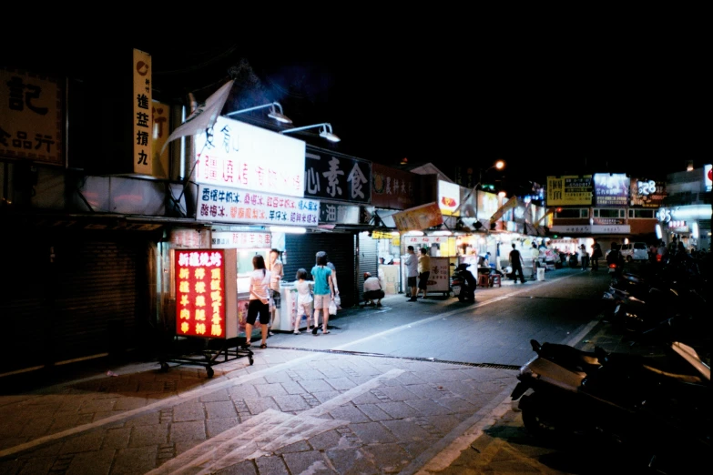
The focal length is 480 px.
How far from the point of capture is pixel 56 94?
8.00m

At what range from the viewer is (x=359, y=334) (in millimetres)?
12086

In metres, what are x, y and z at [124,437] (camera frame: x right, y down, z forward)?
(-2.80, 2.41, 5.79)

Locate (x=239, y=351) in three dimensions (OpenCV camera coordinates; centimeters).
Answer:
(-226, 222, 931)

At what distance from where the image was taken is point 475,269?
74.5 ft

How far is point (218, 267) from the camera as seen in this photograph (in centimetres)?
887

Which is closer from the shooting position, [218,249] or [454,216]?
[218,249]

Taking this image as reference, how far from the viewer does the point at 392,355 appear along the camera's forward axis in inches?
387

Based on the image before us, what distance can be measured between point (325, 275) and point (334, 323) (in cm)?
228

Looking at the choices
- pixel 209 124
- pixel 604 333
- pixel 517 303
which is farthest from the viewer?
pixel 517 303

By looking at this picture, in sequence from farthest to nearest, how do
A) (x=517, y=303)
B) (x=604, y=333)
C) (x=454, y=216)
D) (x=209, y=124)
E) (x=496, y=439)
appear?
(x=454, y=216) > (x=517, y=303) > (x=604, y=333) > (x=209, y=124) > (x=496, y=439)

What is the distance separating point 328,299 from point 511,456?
7.51m

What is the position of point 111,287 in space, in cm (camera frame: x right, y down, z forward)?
(-501, 102, 981)

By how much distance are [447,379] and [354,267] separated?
9394 millimetres

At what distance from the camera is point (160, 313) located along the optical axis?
10.3 meters

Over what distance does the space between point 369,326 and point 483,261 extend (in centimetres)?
1404

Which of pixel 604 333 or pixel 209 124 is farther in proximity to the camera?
pixel 604 333

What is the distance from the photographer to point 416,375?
27.4 feet

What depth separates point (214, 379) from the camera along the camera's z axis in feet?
27.1

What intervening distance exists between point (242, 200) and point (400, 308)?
7.47m

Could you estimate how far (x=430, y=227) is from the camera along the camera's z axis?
1762 centimetres

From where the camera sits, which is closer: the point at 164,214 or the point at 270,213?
the point at 164,214

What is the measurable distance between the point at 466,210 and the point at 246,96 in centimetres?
1445
